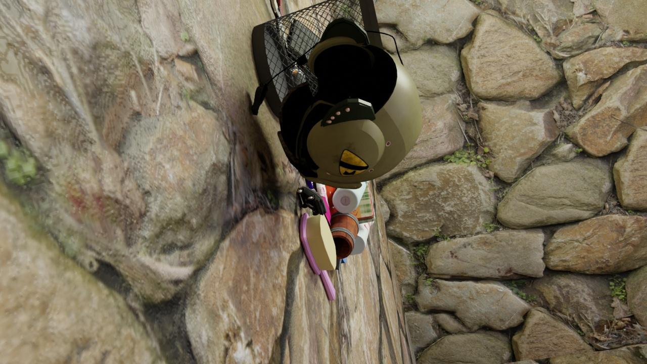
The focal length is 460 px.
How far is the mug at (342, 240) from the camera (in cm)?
113.2
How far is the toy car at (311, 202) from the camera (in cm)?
92.8
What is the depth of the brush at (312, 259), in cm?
97.0
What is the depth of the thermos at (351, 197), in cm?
120.5
